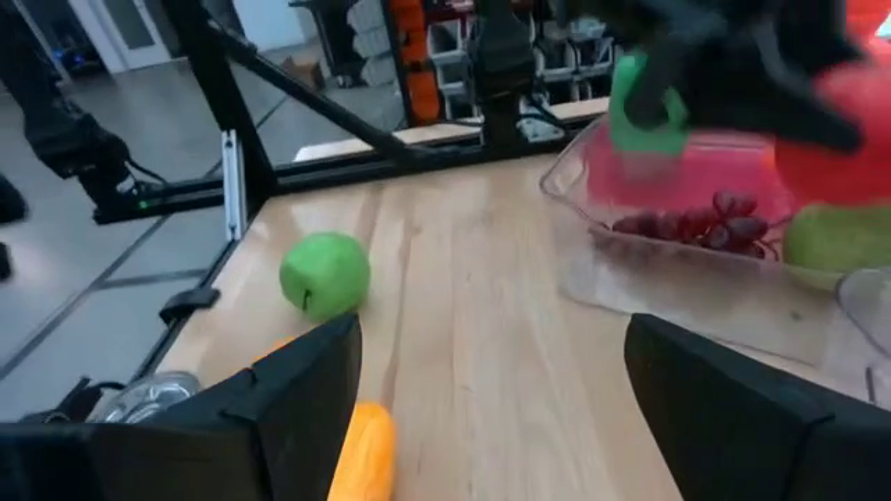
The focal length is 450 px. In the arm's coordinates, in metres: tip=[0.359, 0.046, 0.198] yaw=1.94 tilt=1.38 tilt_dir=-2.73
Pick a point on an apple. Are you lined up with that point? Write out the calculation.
Apple: at (824, 167)
Going straight down, the gripper lands: below the picture
Gap right in the picture ≈ 0.185 m
Gap up in the picture ≈ 0.143 m
Picture right, in the arm's axes = (cos(yaw), sin(yaw)) = (cos(1.94), sin(1.94)) = (-0.361, 0.933)
Picture up, in the arm's axes = (-sin(yaw), cos(yaw)) = (-0.933, -0.361)
Move = gap right · picture right + gap up · picture up = 0.185 · (-0.361, 0.933) + 0.143 · (-0.933, -0.361) = (-0.200, 0.121) m
Goal = tip + move = (0.359, 0.046) + (-0.200, 0.121) = (0.159, 0.167) m
Distance to move = √((-0.200)² + 0.121²) = 0.234 m
Lined up (within 0.02 m)? 0.234 ≥ 0.02, so no
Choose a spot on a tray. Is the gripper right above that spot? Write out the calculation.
Tray: at (668, 265)
Going straight down, the gripper lands: below the picture
Gap right in the picture ≈ 0.155 m
Gap up in the picture ≈ 0.250 m
Picture right, in the arm's axes = (cos(yaw), sin(yaw)) = (cos(1.94), sin(1.94)) = (-0.361, 0.933)
Picture up, in the arm's axes = (-sin(yaw), cos(yaw)) = (-0.933, -0.361)
Move = gap right · picture right + gap up · picture up = 0.155 · (-0.361, 0.933) + 0.250 · (-0.933, -0.361) = (-0.289, 0.054) m
Goal = tip + move = (0.359, 0.046) + (-0.289, 0.054) = (0.070, 0.100) m
Distance to move = √((-0.289)² + 0.054²) = 0.294 m
Lined up (within 0.02 m)? 0.294 ≥ 0.02, so no
